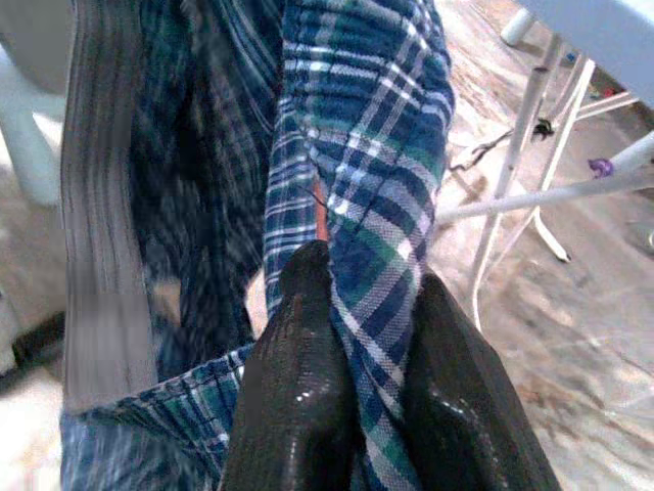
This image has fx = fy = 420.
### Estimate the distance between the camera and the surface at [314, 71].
Its depth is about 3.0 inches.

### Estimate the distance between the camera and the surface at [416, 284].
Its depth is about 2.6 inches.

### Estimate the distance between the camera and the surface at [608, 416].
Its depth is about 38.1 inches.

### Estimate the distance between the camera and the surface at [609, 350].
Its depth is about 41.3 inches.

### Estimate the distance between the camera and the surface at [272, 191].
Its depth is about 4.6 inches.

